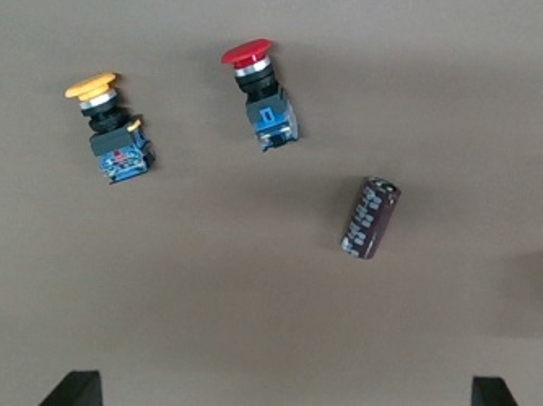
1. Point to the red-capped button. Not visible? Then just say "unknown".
(257,96)
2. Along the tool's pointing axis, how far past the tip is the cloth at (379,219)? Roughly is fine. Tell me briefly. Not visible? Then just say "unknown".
unknown
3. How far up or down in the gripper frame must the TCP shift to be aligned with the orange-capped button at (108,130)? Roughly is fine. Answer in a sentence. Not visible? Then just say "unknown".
In the wrist view, the vertical jog that puts the tool tip in line with the orange-capped button at (108,130) is 2 inches up.
